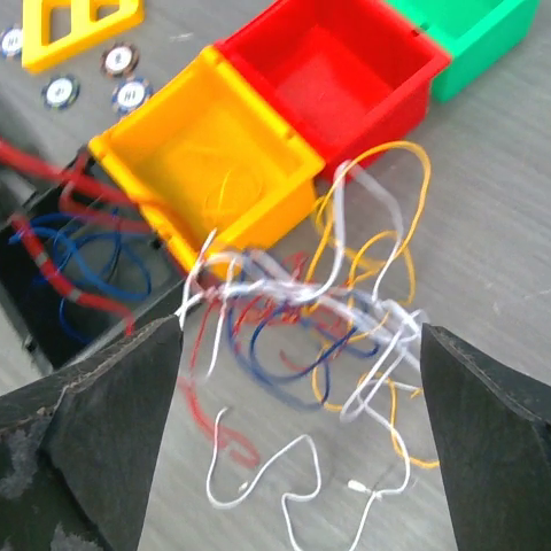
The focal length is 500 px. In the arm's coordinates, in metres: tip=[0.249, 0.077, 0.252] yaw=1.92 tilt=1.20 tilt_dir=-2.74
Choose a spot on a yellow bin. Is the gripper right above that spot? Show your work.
Yellow bin: at (202, 154)
Going straight down, the gripper lands at: (344, 396)
Offset right in the image ≈ -0.124 m
Offset up in the image ≈ 0.212 m
Image right, in the arm's axes = (cos(yaw), sin(yaw)) = (cos(1.92), sin(1.92)) = (-0.342, 0.940)
Image up, in the arm's axes = (-sin(yaw), cos(yaw)) = (-0.940, -0.342)
Move = offset right × image right + offset up × image up = -0.124 × (-0.342, 0.940) + 0.212 × (-0.940, -0.342) = (-0.157, -0.189) m
Goal = tip + move = (0.249, 0.077) + (-0.157, -0.189) = (0.092, -0.112) m
Length of the move = √((-0.157)² + (-0.189)²) = 0.246 m
Lined up (within 0.02 m)? 0.246 ≥ 0.02, so no
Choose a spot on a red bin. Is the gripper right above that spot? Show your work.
Red bin: at (334, 57)
Going straight down, the gripper lands at: (344, 396)
Offset right in the image ≈ -0.003 m
Offset up in the image ≈ 0.303 m
Image right, in the arm's axes = (cos(yaw), sin(yaw)) = (cos(1.92), sin(1.92)) = (-0.342, 0.940)
Image up, in the arm's axes = (-sin(yaw), cos(yaw)) = (-0.940, -0.342)
Move = offset right × image right + offset up × image up = -0.003 × (-0.342, 0.940) + 0.303 × (-0.940, -0.342) = (-0.284, -0.106) m
Goal = tip + move = (0.249, 0.077) + (-0.284, -0.106) = (-0.035, -0.029) m
Length of the move = √((-0.284)² + (-0.106)²) = 0.303 m
Lined up (within 0.02 m)? 0.303 ≥ 0.02, so no
